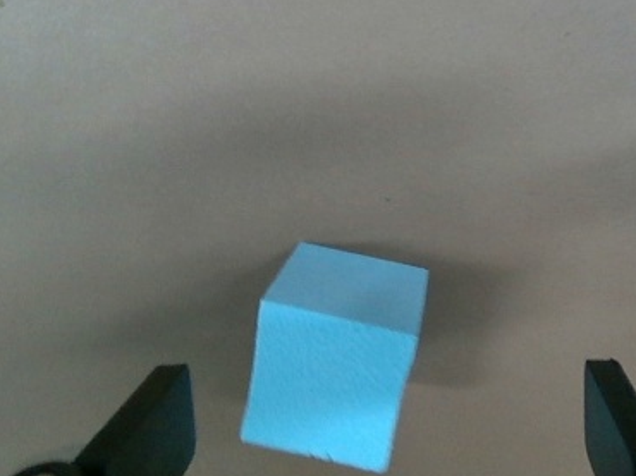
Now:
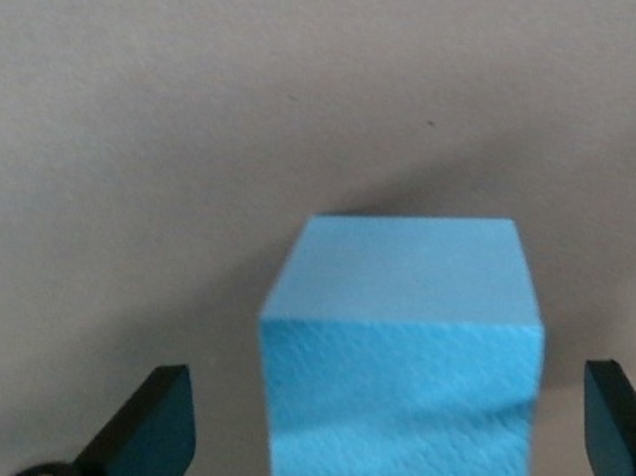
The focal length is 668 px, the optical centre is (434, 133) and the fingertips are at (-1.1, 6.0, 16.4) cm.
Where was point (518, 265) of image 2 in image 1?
[419, 297]
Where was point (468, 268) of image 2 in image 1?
[391, 297]
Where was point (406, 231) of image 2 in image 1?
[362, 262]
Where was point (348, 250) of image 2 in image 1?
[324, 269]
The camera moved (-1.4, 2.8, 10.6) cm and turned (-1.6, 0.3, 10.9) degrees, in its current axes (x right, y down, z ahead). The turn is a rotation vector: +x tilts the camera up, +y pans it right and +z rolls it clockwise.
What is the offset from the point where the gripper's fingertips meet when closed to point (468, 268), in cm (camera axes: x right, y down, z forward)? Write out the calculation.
In image 1: (391, 297)
Lens distortion: small
Without the rotation = (391, 297) rotated by (1.6, -0.3, -10.9) degrees = (418, 283)
Disparity in x = 418 - 468 = -50 px
Pixels from centre = 418 - 434 = -16 px
Depth = (focal length * move right - pixels from centre * move ahead) / disparity = (668 * (-1.4) - (-16) * 10.6) / (-50) = (-935.2 - (-169.6)) / (-50) = -765.6 / (-50) = 15.3 cm
Right of the camera = (x - centre x) * depth / focal length = (468 - 434) * 15.3 / 668 = 0.8 cm
Down from the camera = (y - centre y) * depth / focal length = (268 - 133) * 15.3 / 668 = 3.1 cm
Offset = (right, down, depth) - fingertips = (0.8, 3.1, 15.3) - (-1.1, 6.0, 16.4) = (1.9, -2.9, -1.1) cm
Between the fingers? no
